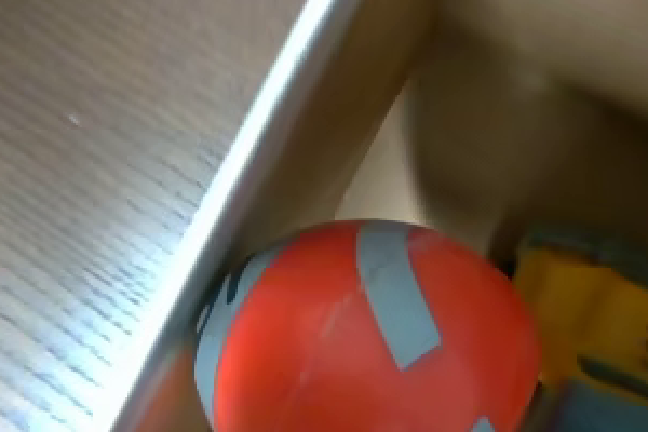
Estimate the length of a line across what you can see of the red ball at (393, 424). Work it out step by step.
Physical span ≈ 3.5 cm
Edge pixels: (213, 427), (520, 422)
Apparent span = √((520 − 213)² + (427 − 422)²) = 307 px
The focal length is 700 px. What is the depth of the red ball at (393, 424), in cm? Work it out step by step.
Depth = focal length × physical span / apparent span = 700 × 3.5 / 307 = 8.0 cm
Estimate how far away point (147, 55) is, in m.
0.18
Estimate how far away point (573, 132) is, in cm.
17.0
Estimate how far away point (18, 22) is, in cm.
18.5
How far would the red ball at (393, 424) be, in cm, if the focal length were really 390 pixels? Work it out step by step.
Depth = focal length × physical span / apparent span = 390 × 3.5 / 307 = 4.4 cm
